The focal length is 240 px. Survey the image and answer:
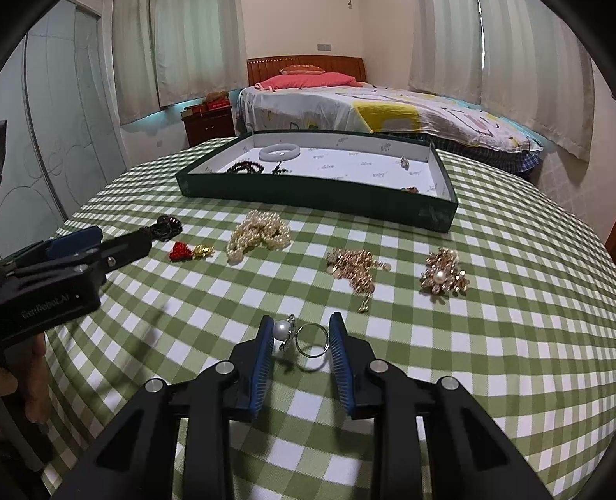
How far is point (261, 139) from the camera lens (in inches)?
16.48

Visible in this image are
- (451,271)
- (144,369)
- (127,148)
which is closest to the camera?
(144,369)

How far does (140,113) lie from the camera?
1.616 metres

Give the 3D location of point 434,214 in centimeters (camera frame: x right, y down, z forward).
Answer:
(11.5, -3.4, 19.4)

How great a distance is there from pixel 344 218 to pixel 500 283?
15.8 cm

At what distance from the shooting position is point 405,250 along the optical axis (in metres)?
0.188

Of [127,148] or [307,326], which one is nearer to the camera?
[307,326]

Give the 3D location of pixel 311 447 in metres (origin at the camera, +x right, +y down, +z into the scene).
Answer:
(0.003, 0.093, 0.085)

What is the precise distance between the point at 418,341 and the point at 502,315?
80 mm

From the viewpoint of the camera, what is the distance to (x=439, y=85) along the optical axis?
1375mm

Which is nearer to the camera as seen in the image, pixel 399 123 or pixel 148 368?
pixel 148 368

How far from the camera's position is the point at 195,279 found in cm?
17.4

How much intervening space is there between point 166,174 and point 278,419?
45.7 cm

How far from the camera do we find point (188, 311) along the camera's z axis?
0.151 m

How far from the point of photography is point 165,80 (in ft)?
4.971

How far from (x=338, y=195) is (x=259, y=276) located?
10.6 cm

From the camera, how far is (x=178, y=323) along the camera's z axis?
14.2cm
